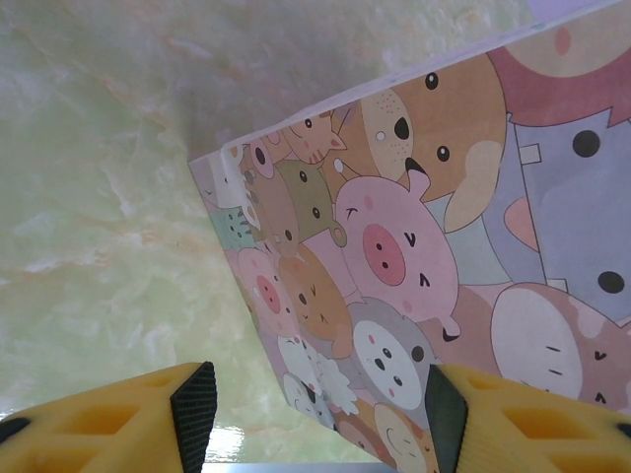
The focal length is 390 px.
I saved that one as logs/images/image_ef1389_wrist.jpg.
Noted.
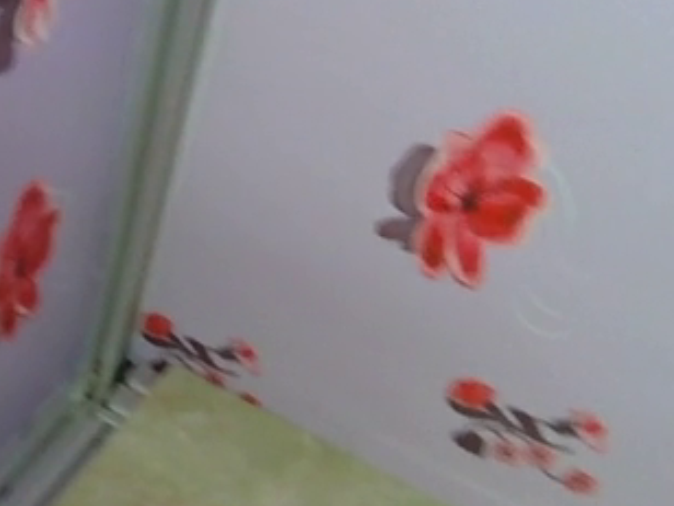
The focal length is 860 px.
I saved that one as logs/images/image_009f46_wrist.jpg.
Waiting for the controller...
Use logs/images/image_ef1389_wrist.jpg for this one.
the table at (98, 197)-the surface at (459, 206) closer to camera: the surface at (459, 206)
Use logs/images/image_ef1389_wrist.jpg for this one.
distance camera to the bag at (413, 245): 0.146m
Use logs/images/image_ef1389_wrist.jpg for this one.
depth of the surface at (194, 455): 0.081m
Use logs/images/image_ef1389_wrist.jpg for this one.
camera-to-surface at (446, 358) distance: 0.159m
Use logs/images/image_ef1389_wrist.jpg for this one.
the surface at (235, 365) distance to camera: 0.289m
